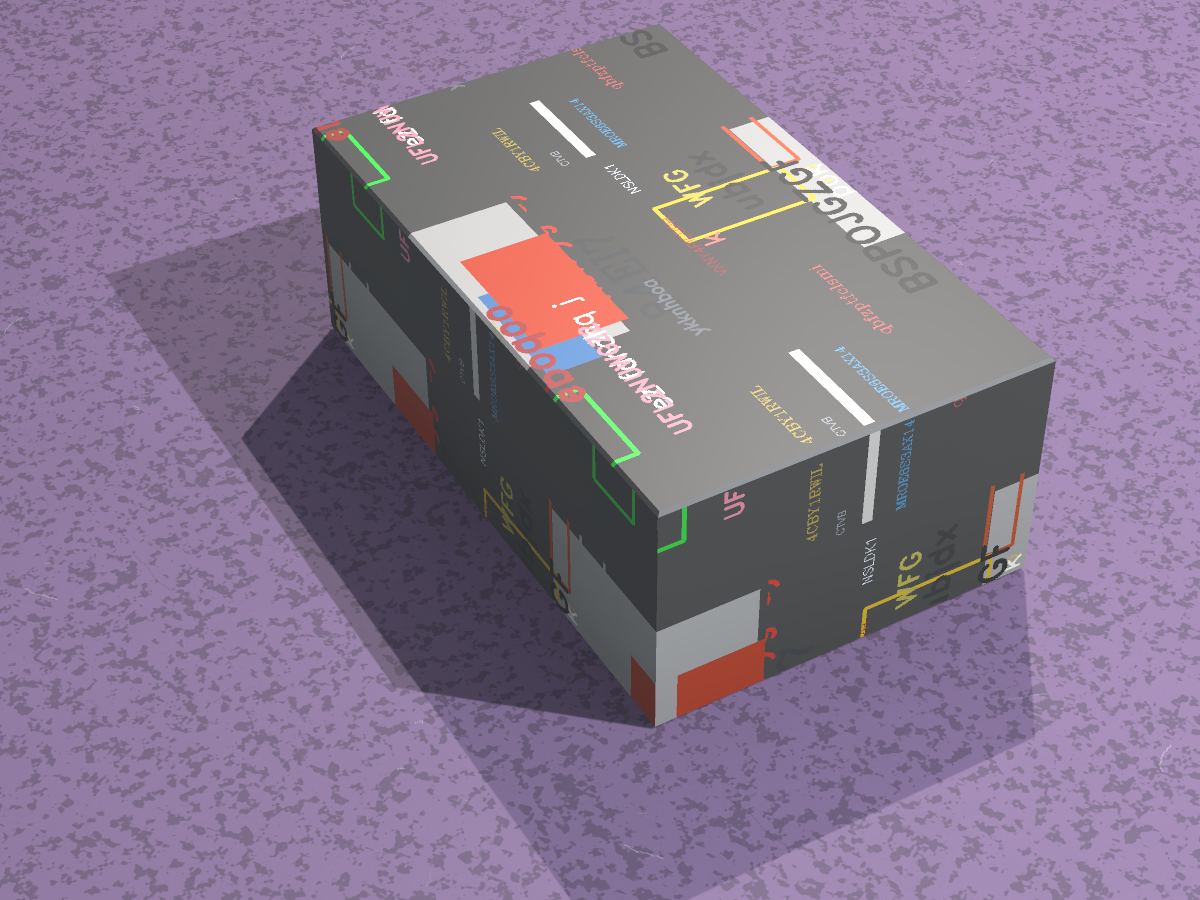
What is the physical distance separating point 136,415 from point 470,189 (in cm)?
10.8

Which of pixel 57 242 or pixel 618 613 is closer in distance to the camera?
pixel 618 613

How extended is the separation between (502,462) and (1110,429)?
0.519 ft

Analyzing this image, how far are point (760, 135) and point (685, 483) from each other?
132mm

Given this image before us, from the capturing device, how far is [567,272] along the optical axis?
53.2 centimetres

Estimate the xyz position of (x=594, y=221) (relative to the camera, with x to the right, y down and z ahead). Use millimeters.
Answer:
(-1, -54, 547)

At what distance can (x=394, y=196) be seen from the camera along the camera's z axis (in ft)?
1.823

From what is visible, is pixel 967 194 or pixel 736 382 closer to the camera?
pixel 736 382

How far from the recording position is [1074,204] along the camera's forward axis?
2.172 ft

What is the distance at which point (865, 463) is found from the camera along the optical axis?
19.45 inches

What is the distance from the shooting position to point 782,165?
1.853 feet

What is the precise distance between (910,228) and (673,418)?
18.5 centimetres

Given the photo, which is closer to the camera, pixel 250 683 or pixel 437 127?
pixel 250 683

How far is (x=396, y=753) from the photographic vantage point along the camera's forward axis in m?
0.505

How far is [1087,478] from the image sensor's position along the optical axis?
0.572 m

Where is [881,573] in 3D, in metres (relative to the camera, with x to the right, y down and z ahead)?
(0.063, 0.027, 0.520)

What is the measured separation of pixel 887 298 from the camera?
52.4 centimetres
